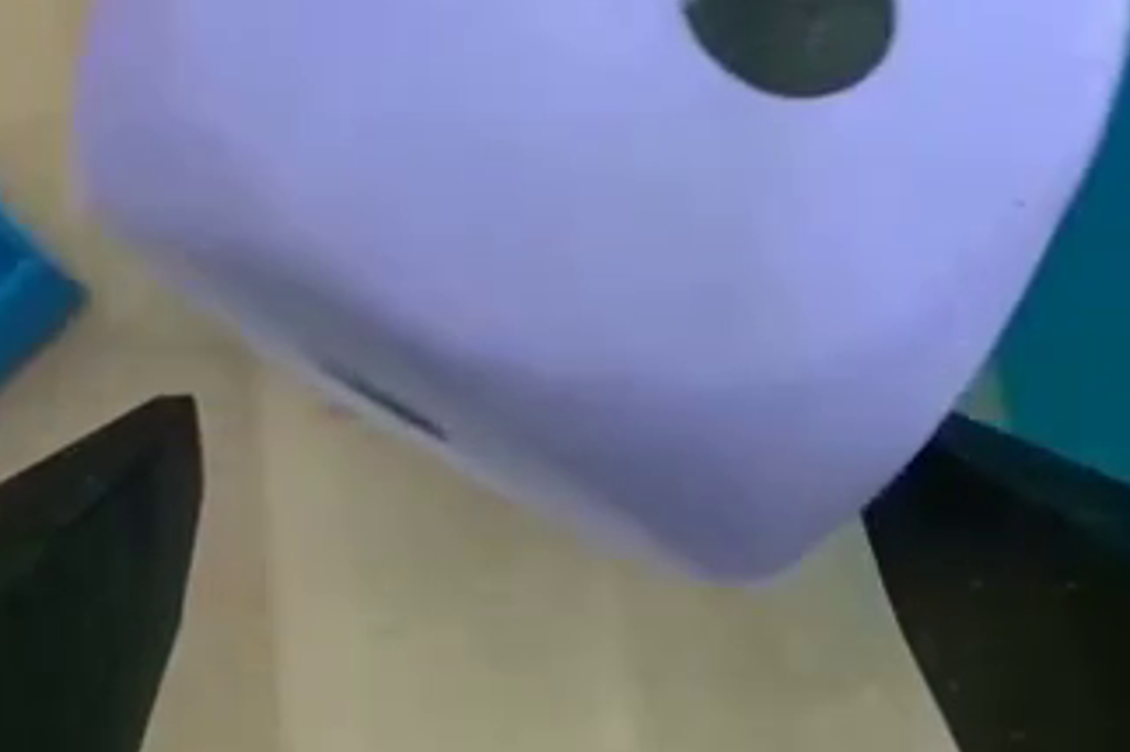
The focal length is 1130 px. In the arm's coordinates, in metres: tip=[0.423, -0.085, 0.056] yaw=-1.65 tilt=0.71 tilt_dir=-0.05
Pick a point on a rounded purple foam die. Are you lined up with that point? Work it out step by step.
Rounded purple foam die: at (613, 26)
Spot straight below the gripper: (522, 436)
Error right in the image ≈ 0.004 m
Error up in the image ≈ 0.022 m
Image right, in the arm's axes = (cos(yaw), sin(yaw)) = (cos(-1.65), sin(-1.65)) = (-0.079, -0.997)
Image up, in the arm's axes = (-sin(yaw), cos(yaw)) = (0.997, -0.079)
Move = error right × image right + error up × image up = 0.004 × (-0.079, -0.997) + 0.022 × (0.997, -0.079) = (0.022, -0.006) m
Target = tip + move = (0.423, -0.085) + (0.022, -0.006) = (0.445, -0.091) m
Distance to move = √(0.022² + (-0.006)²) = 0.023 m
Lined up (within 0.02 m)? 0.023 ≥ 0.02, so no
